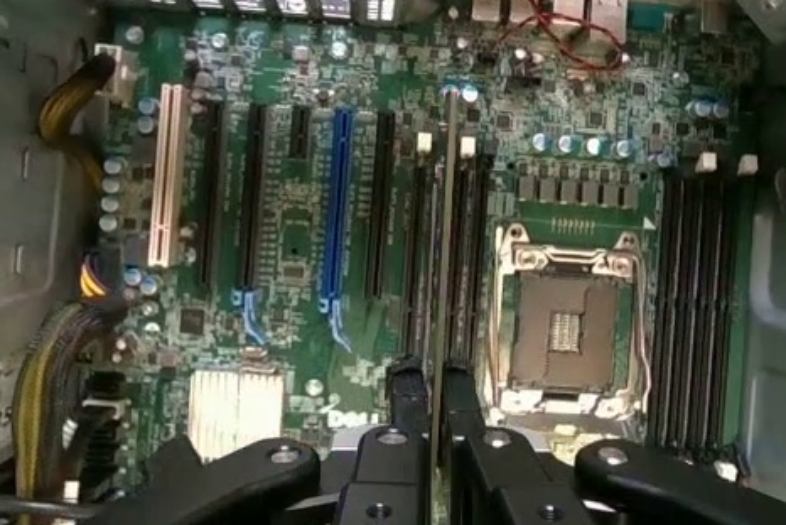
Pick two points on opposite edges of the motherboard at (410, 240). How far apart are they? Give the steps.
Actual span ≈ 31.5 cm
Edge pixels: (96, 251), (747, 229)
Apparent span = √((747 - 96)² + (251 - 229)²) = 651 px
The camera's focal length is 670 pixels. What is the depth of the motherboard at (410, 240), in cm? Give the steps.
Depth = focal length · actual span / apparent span = 670 · 31.5 / 651 = 32.4 cm
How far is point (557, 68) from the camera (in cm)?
32.8
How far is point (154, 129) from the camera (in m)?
0.32
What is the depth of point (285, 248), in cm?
32.5
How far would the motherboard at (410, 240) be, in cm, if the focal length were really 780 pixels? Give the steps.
Depth = focal length · actual span / apparent span = 780 · 31.5 / 651 = 37.7 cm
